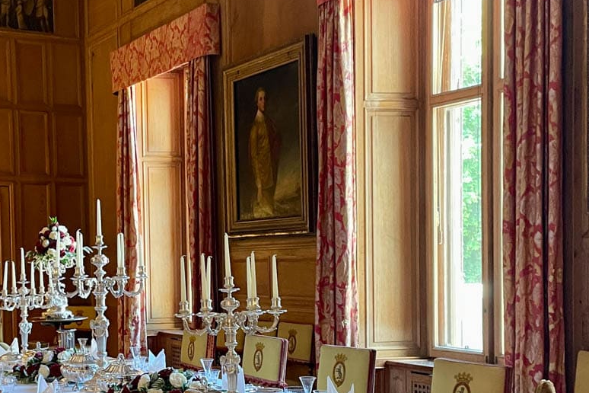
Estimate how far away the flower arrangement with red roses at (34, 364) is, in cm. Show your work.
Edge pixels: (12, 369), (61, 363)
Physical size ≈ 28.6 cm
Apparent size = sqrt((61 - 12)^2 + (369 - 363)^2) = 49 px
Focal length ≈ 890 px
Depth = focal length * physical size / apparent size = 890 * 28.6 / 49 = 519.5 cm
